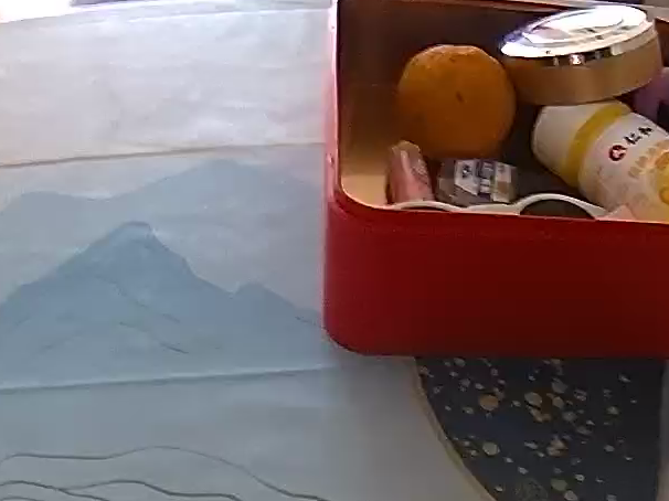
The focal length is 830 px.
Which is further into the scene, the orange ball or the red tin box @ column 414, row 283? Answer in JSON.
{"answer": "orange ball"}
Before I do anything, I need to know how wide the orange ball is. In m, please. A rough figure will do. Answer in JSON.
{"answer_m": 0.05}
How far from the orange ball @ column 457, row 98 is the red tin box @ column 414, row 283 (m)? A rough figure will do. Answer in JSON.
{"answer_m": 0.11}
